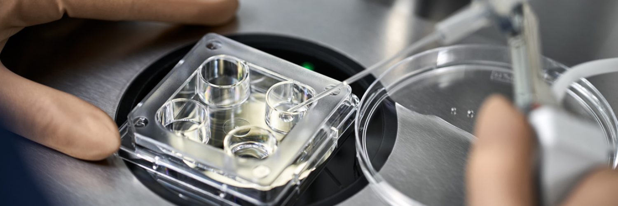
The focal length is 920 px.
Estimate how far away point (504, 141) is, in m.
0.249
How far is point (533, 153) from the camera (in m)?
0.251
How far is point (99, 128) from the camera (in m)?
0.291
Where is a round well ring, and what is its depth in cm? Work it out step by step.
Position in the image: (250, 142)
Endpoints: (223, 141), (277, 143)
Size in the image = √((277 − 223)² + (143 − 141)²) = 54 px
Physical size ≈ 1.8 cm
Depth = focal length × physical size / size in the image = 920 × 1.8 / 54 = 30.7 cm
